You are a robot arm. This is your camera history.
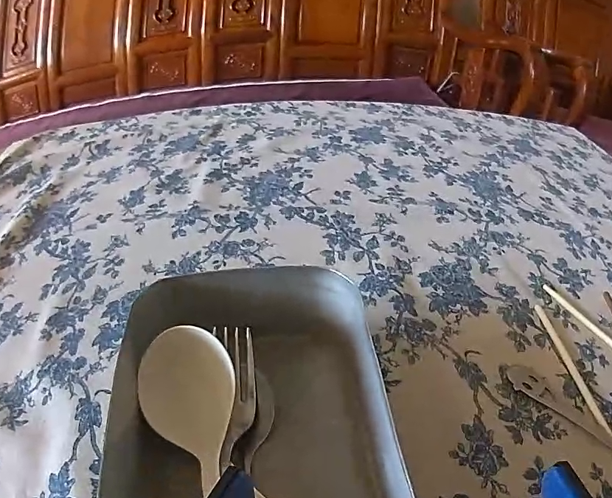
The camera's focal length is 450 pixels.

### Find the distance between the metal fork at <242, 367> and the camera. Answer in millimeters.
Roughly 232 millimetres

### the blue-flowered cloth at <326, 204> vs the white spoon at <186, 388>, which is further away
The blue-flowered cloth

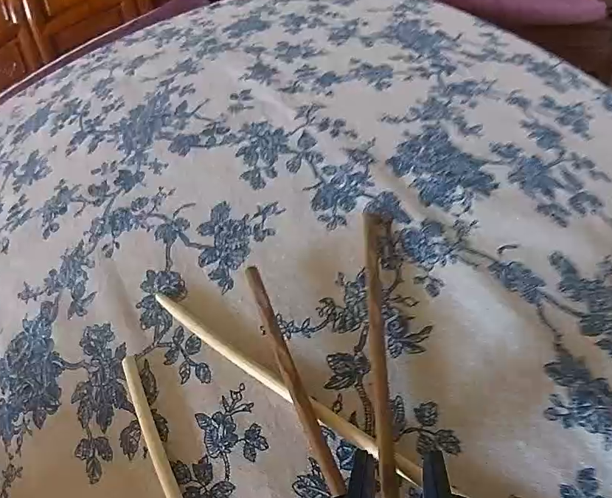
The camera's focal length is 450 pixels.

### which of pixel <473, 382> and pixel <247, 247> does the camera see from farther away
Pixel <247, 247>

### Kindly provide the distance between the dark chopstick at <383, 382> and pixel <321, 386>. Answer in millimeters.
Roughly 22 millimetres

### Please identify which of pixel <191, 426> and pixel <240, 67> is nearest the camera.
Pixel <191, 426>

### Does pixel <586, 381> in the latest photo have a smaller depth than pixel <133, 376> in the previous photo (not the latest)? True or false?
True

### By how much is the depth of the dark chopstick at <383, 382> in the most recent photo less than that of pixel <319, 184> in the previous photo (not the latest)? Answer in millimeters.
304 millimetres

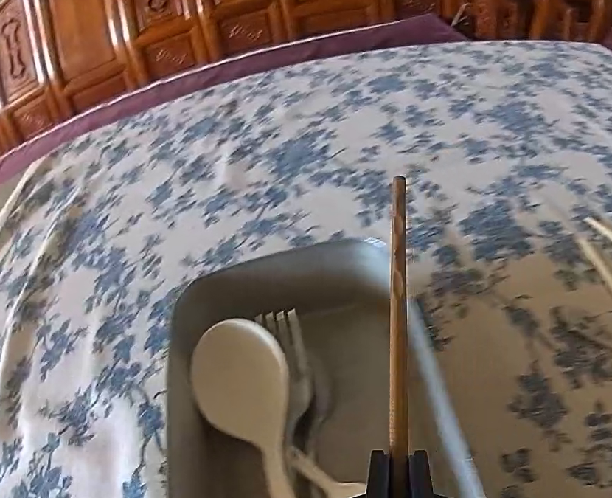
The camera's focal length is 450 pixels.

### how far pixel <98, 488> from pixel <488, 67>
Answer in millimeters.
Roughly 634 millimetres

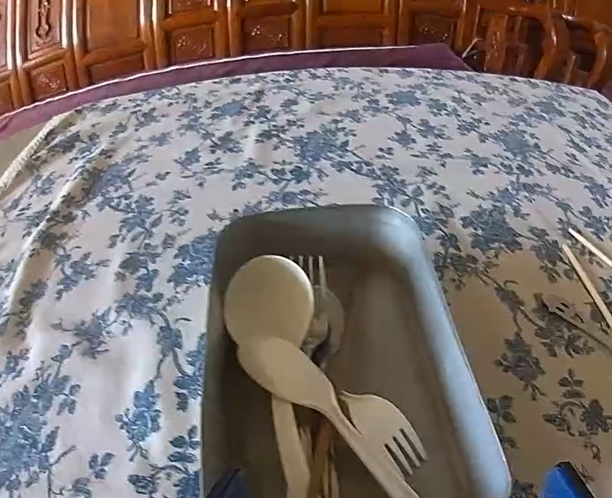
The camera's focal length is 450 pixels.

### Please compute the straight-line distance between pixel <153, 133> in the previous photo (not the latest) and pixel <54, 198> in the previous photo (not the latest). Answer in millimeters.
Roughly 154 millimetres

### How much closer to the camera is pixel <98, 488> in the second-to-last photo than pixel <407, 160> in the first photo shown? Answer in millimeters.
290 millimetres

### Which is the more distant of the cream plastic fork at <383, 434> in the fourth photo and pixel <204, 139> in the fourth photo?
Pixel <204, 139> in the fourth photo

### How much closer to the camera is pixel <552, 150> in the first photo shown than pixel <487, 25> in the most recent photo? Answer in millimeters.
470 millimetres

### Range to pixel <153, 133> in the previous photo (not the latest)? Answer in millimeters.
Roughly 580 millimetres

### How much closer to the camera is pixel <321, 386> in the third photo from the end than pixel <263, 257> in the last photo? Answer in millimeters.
118 millimetres

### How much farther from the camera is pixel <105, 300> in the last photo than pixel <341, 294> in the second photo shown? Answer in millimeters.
139 millimetres

